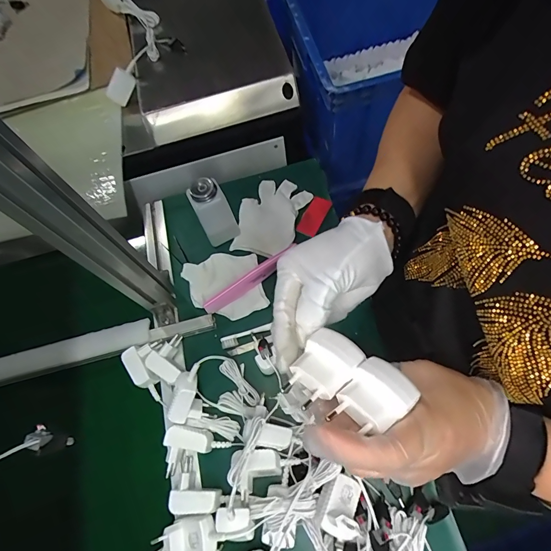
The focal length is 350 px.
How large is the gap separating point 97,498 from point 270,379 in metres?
0.343

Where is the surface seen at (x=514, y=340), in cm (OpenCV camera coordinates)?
(14.2, 3.9, 20.5)

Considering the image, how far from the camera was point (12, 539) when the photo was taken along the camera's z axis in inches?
19.25

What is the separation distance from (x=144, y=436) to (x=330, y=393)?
490 millimetres

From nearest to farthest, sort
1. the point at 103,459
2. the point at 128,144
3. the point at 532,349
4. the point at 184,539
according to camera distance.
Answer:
the point at 532,349 → the point at 184,539 → the point at 103,459 → the point at 128,144

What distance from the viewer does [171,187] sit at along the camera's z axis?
0.761 m

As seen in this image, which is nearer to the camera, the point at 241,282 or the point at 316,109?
the point at 241,282

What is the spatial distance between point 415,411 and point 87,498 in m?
0.570

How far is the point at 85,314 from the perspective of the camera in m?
0.665

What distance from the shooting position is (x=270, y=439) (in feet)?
1.390

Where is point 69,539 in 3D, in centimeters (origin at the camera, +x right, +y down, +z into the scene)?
(-30.8, 39.5, 51.8)

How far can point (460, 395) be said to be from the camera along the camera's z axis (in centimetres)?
22.8

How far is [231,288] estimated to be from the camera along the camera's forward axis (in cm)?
52.7

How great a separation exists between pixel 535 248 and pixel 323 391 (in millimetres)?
146

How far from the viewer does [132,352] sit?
1.638 feet

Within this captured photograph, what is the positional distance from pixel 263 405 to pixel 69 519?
0.371m

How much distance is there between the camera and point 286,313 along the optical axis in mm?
255

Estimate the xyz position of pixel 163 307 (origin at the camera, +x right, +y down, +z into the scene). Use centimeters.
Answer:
(-17.5, 5.1, 54.0)

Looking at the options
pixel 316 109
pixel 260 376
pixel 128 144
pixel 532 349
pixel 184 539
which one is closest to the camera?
pixel 532 349

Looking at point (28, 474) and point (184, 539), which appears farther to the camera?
point (28, 474)

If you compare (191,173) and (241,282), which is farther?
(191,173)

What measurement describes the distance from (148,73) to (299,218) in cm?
40.1

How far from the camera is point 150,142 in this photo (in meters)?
0.642
